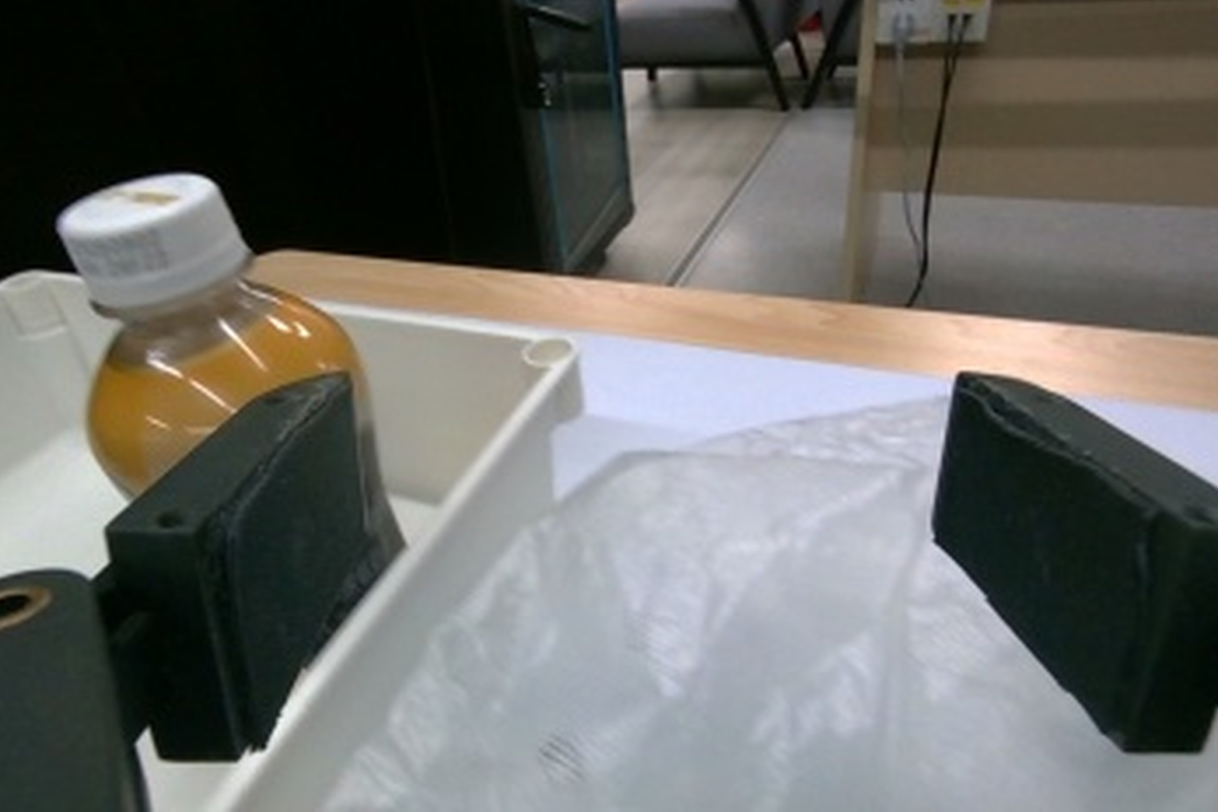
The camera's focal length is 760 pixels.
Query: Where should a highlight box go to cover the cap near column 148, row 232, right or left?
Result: left
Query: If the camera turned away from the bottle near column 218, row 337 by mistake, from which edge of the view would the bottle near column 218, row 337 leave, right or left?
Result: left
